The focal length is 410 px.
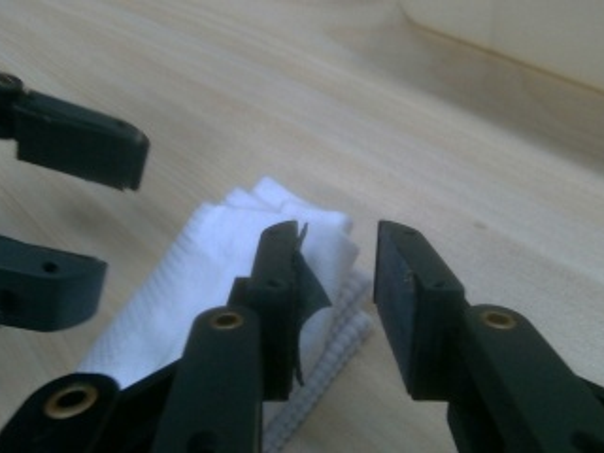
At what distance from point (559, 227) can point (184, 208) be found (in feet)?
0.48

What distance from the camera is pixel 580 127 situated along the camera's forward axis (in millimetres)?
144

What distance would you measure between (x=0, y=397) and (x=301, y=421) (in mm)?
138

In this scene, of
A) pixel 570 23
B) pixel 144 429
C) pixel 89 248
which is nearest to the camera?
pixel 144 429

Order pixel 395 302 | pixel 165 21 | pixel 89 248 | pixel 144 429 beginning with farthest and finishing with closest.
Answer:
pixel 165 21 → pixel 89 248 → pixel 395 302 → pixel 144 429

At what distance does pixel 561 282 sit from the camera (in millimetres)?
130

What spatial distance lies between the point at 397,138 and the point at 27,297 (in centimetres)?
13.5

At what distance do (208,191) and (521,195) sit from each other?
124 mm

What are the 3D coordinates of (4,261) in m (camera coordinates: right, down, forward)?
(-0.074, 0.009, 0.102)

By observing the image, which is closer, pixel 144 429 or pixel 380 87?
pixel 144 429

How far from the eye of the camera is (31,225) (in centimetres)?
20.7

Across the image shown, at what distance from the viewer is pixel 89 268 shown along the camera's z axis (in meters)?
0.11

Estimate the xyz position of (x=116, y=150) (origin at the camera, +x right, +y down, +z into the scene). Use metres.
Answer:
(-0.064, -0.026, 0.140)

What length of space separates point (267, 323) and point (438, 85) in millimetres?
136

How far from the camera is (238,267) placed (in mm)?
100

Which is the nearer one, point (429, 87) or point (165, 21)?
point (429, 87)

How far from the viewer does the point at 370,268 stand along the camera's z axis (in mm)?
145

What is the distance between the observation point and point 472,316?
68 mm

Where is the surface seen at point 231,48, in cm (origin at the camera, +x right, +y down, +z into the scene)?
(-3.6, -9.1, 20.9)

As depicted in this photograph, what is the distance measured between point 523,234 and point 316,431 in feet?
0.31

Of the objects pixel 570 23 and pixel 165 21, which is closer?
pixel 570 23

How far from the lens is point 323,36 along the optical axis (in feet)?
0.64

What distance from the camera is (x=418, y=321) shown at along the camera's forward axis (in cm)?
7.1
